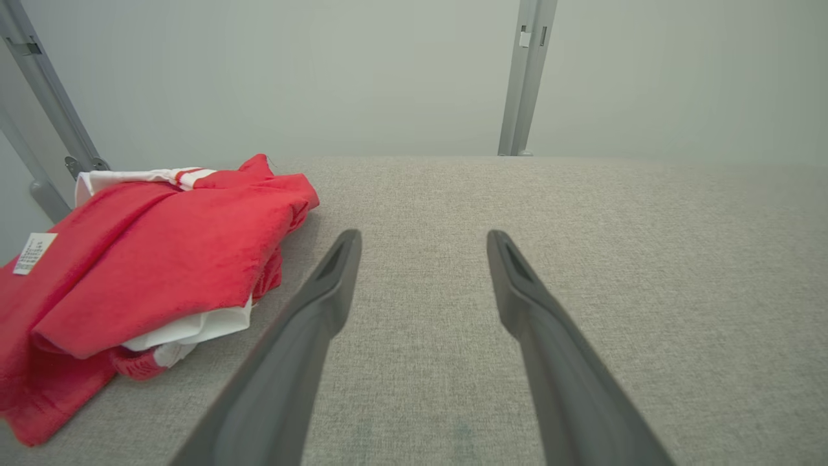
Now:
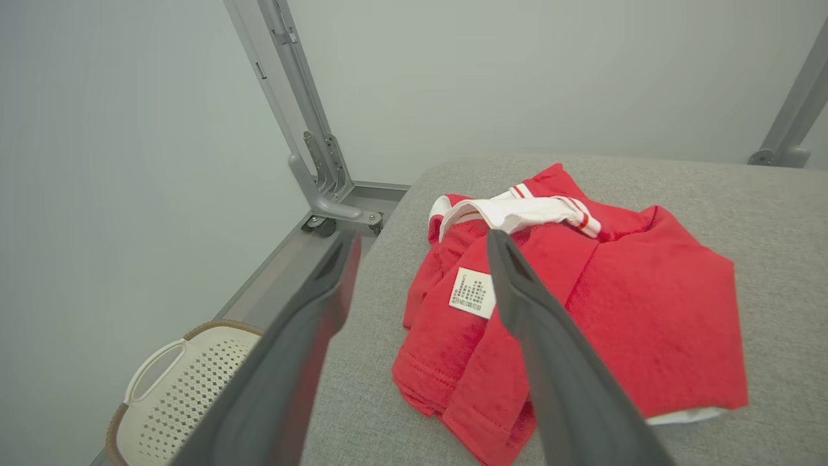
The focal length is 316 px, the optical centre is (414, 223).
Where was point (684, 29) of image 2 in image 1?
[408, 55]
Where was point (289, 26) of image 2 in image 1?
[29, 35]
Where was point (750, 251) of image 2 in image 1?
[394, 208]
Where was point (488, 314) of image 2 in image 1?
[30, 269]
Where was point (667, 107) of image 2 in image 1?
[414, 120]
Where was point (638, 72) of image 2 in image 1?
[384, 91]
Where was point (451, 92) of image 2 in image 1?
[227, 109]
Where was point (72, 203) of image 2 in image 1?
out of view
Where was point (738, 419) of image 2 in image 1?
hidden
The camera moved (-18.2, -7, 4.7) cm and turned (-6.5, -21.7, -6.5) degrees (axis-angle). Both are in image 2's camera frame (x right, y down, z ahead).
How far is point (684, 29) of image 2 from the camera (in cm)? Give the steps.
In image 1: (408, 55)
Lens distortion: too large to triangulate
Estimated depth ≈ 47.5 cm
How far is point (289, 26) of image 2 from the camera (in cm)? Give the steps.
In image 1: (29, 35)
Lens distortion: too large to triangulate
Estimated depth ≈ 70.3 cm
